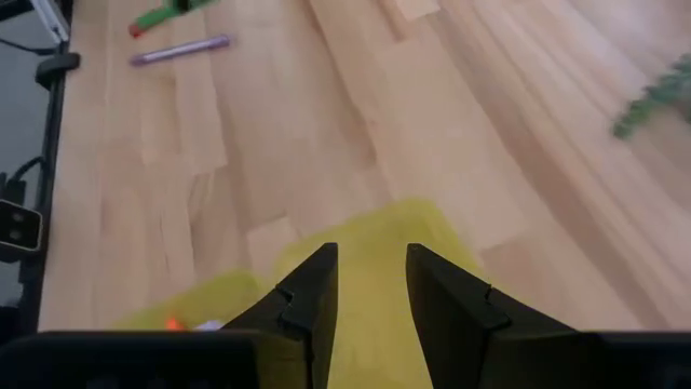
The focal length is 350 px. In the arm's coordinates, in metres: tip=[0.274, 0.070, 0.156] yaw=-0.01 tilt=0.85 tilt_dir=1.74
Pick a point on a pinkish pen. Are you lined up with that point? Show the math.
Pinkish pen: at (217, 42)
Where the gripper would land if it went straight down: (401, 326)
Offset right in the image ≈ -0.200 m
Offset up in the image ≈ 0.334 m
Image right, in the arm's axes = (cos(yaw), sin(yaw)) = (cos(-0.01), sin(-0.01)) = (1.000, -0.010)
Image up, in the arm's axes = (-sin(yaw), cos(yaw)) = (0.010, 1.000)
Move = offset right × image right + offset up × image up = -0.200 × (1.000, -0.010) + 0.334 × (0.010, 1.000) = (-0.197, 0.336) m
Goal = tip + move = (0.274, 0.070) + (-0.197, 0.336) = (0.077, 0.406) m
Distance to move = √((-0.197)² + 0.336²) = 0.389 m
Lined up (within 0.02 m)? 0.389 ≥ 0.02, so no
